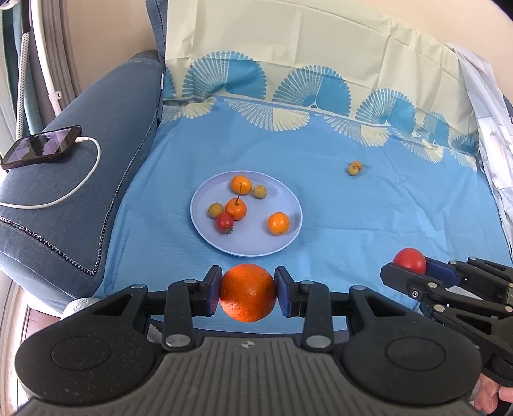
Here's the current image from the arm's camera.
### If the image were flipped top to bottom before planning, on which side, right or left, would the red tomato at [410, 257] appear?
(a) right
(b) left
(a) right

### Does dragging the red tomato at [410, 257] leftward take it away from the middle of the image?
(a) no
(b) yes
(a) no

